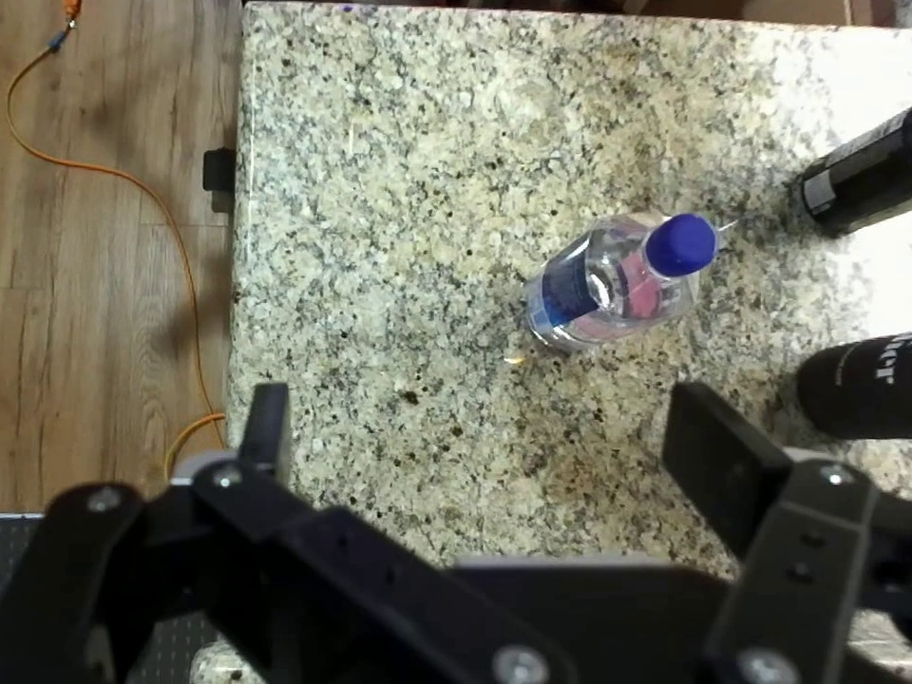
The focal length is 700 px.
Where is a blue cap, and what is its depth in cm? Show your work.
Pixel: (679, 248)
Endpoints: (668, 219), (694, 272)
Span in pixels = √((694 - 668)² + (272 - 219)²) = 59 px
Physical span ≈ 3.0 cm
Distance = focal length × physical span / span in pixels = 700 × 3.0 / 59 = 35.6 cm
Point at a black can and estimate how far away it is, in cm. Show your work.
Pixel: (886, 172)
Endpoints: (871, 130), (905, 211)
Span in pixels = √((905 - 871)² + (211 - 130)²) = 88 px
Physical span ≈ 6.1 cm
Distance = focal length × physical span / span in pixels = 700 × 6.1 / 88 = 48.5 cm
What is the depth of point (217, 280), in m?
1.374
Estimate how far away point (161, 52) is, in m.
1.441
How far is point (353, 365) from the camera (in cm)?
51.4
